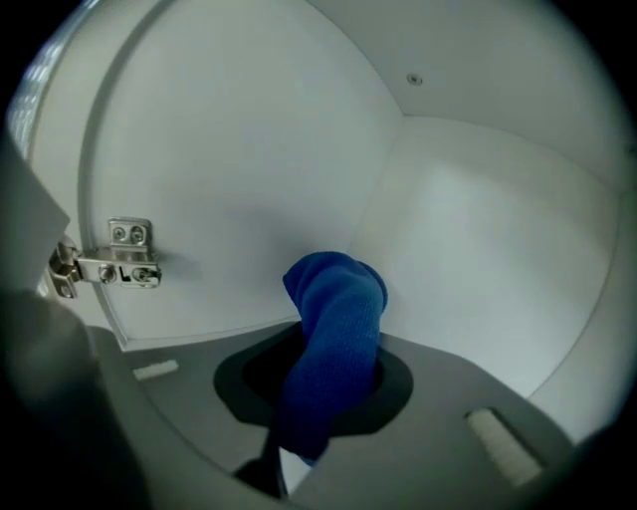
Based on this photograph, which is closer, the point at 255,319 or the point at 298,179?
the point at 298,179

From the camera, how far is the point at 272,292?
5.85 inches

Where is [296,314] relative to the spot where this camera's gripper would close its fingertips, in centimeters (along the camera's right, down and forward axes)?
(-2.3, 3.3, 8.8)

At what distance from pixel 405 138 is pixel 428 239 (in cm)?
12.1

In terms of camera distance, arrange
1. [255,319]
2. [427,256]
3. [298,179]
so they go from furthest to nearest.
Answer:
[255,319], [427,256], [298,179]

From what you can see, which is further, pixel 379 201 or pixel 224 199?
pixel 379 201

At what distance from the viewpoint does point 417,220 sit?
13.7 centimetres

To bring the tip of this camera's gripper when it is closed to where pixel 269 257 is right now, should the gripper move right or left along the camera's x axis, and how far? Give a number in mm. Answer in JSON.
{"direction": "left", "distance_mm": 36}

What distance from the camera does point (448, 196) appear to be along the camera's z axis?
4.51 inches

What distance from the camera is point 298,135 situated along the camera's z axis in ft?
0.298

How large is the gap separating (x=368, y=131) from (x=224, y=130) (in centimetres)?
12.7

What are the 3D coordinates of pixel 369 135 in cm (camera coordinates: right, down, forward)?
(5.1, -11.4, 12.4)

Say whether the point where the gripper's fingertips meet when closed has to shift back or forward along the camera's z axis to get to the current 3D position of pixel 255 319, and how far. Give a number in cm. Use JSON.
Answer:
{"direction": "forward", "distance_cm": 4.5}

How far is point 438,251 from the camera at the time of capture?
0.122 metres

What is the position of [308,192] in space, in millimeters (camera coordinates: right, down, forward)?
(-9, -48, 119)

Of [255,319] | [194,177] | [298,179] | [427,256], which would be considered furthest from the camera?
[255,319]

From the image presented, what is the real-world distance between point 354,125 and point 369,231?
114 mm

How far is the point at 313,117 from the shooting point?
0.089m

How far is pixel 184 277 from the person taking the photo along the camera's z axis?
0.285 feet

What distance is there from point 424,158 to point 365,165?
67mm

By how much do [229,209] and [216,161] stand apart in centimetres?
3.1

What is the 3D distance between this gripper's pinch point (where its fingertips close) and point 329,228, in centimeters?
9.2

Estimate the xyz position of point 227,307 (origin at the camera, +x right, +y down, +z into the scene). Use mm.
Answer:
(-84, 52, 122)

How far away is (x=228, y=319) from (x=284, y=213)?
0.116 m

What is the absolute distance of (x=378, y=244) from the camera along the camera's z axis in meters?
0.167

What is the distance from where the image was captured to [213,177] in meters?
0.074

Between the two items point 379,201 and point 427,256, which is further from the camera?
point 379,201
